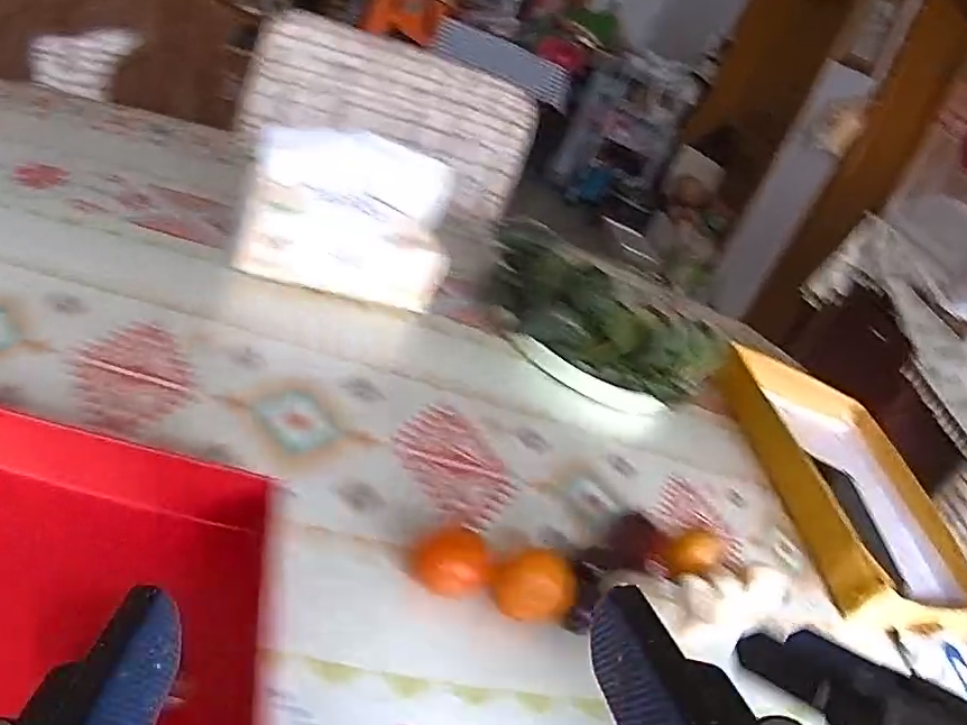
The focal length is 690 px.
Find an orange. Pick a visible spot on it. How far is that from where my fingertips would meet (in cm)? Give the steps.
Where the fingertips would meet: pixel (386, 590), depth ≈ 13.1 cm
Orange: pixel (448, 563), depth ≈ 29.4 cm
Forward = object depth − fingertip depth = 29.4 − 13.1 = 16.3 cm
Right of the fingertips ≈ 2.7 cm
Down from the fingertips ≈ 3.2 cm
Distance = √(forward² + right² + down²) = √(16.3² + 2.7² + 3.2²) = 16.8 cm
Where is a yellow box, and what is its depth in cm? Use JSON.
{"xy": [847, 578], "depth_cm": 41.1}
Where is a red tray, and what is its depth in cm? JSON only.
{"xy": [6, 533], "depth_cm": 24.2}
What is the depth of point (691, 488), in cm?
46.3
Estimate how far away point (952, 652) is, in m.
0.38
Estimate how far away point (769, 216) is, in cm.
278.0
